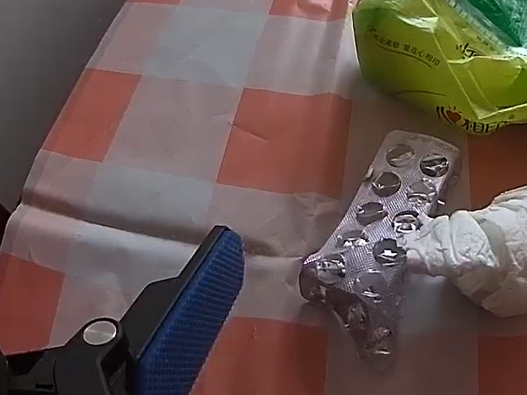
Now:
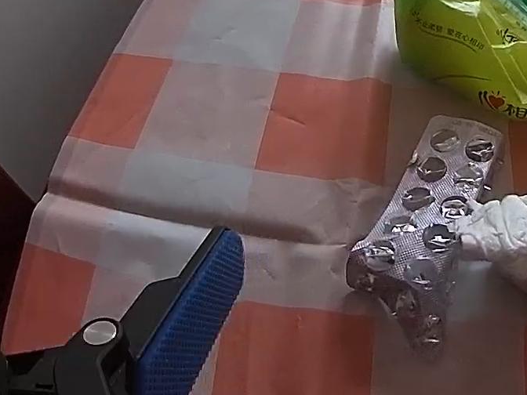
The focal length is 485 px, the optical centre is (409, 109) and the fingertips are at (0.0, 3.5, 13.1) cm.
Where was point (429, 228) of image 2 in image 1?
[379, 242]
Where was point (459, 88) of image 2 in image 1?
[417, 103]
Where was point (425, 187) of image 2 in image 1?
[378, 202]
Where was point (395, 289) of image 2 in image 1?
[346, 302]
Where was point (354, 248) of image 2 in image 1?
[306, 261]
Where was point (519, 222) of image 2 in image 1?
[466, 238]
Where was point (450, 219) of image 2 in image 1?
[400, 233]
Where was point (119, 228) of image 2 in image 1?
[87, 239]
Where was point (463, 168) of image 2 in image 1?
[417, 183]
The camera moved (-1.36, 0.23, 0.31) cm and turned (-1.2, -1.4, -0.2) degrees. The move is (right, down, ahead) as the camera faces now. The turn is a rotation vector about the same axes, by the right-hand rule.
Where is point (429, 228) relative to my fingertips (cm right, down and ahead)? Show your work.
In image 1: (379, 242)
Lens distortion: small
With the camera's turn undone = (379, 242) rotated by (1.2, 1.4, 0.2) degrees = (391, 231)
Parallax in x = 391 - 429 = -38 px
Pixels from centre = 391 - 409 = -18 px
Depth = (focal length * move right - pixels from centre * move ahead) / parallax = (485 * (-1.36) - (-18) * 0.31) / (-38) = (-659.6 - (-5.58)) / (-38) = -654.02 / (-38) = 17.2 cm
Right of the camera = (x - centre x) * depth / focal length = (429 - 409) * 17.2 / 485 = 0.7 cm
Down from the camera = (y - centre y) * depth / focal length = (228 - 109) * 17.2 / 485 = 4.2 cm
From the fingertips = (right, down, depth) - fingertips = (0.7, 4.2, 17.2) - (0.0, 3.5, 13.1) = (0.7, 0.7, 4.1) cm
Between the fingers? no
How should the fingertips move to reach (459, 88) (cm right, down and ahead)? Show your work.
In image 1: (417, 103)
Lens distortion: small
With the camera's turn undone = (417, 103) rotated by (1.2, 1.4, 0.2) degrees = (429, 93)
Parallax in x = 429 - 459 = -30 px
Pixels from centre = 429 - 409 = 20 px
Depth = (focal length * move right - pixels from centre * move ahead) / parallax = (485 * (-1.36) - 20 * 0.31) / (-30) = (-659.6 - 6.2) / (-30) = -665.8 / (-30) = 22.2 cm
Right of the camera = (x - centre x) * depth / focal length = (459 - 409) * 22.2 / 485 = 2.3 cm
Down from the camera = (y - centre y) * depth / focal length = (88 - 109) * 22.2 / 485 = -1.0 cm
From the fingertips = (right, down, depth) - fingertips = (2.3, -1.0, 22.2) - (0.0, 3.5, 13.1) = (2.3, -4.5, 9.1) cm
Between the fingers? no
